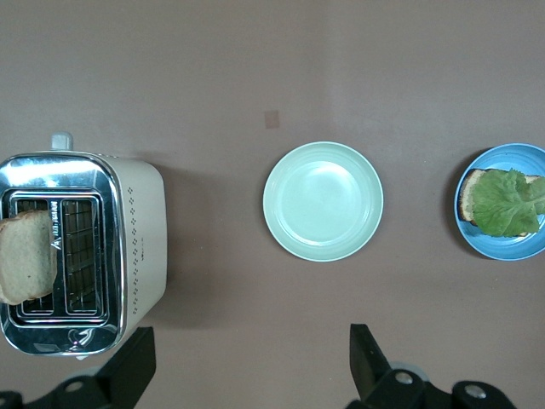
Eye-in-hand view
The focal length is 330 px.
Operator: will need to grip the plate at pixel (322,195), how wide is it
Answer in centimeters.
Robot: Close to 20.0 cm.
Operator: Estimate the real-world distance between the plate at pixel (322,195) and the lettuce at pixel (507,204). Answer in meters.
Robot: Just about 0.300 m.
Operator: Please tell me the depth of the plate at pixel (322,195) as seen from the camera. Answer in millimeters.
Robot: The depth is 562 mm.
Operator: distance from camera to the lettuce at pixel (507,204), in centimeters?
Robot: It's about 53.2 cm away.
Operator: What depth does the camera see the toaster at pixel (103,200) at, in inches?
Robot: Its depth is about 15.1 in.
